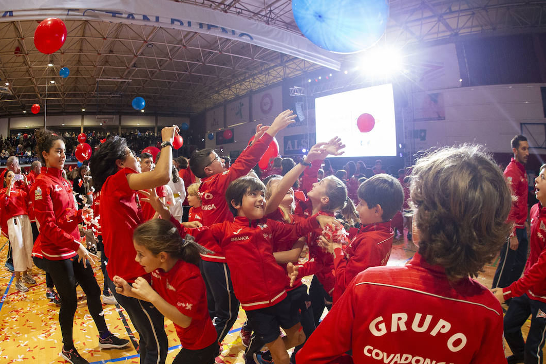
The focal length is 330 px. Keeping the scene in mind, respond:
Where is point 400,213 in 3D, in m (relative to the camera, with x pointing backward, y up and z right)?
(-6.91, -0.65, 2.56)

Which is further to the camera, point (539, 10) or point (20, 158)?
point (20, 158)

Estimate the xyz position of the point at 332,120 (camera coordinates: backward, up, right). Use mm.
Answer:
(-11941, 2158, 2034)

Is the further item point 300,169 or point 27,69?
point 27,69

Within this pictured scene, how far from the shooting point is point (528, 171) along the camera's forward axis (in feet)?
39.0

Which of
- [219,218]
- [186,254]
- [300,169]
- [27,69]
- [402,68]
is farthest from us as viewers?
[27,69]

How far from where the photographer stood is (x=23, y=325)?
339 centimetres

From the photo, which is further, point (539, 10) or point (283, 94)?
point (283, 94)

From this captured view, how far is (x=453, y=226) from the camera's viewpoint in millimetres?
891

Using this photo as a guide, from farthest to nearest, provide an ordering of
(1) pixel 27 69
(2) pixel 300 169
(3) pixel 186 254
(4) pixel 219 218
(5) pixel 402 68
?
(1) pixel 27 69, (5) pixel 402 68, (4) pixel 219 218, (2) pixel 300 169, (3) pixel 186 254

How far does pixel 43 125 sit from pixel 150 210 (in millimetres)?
26315

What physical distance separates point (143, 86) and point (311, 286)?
751 inches

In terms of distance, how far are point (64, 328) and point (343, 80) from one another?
12.9 meters

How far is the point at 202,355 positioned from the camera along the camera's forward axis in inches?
74.6

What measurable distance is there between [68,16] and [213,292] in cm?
707

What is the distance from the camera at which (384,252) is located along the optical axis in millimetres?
1803

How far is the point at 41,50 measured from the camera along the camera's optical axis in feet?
15.3

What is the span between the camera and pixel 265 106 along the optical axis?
61.9 ft

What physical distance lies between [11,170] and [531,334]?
6.52m

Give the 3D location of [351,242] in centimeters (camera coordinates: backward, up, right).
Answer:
(-189, -35, 43)

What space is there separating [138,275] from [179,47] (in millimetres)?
14849

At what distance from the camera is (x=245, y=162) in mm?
2595

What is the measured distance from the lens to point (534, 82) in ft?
39.7
